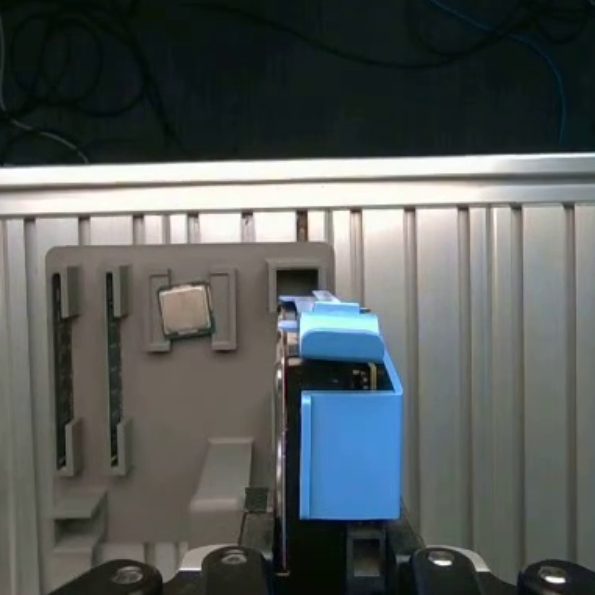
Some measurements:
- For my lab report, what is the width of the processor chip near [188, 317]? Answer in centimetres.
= 4
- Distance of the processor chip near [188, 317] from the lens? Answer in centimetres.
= 43
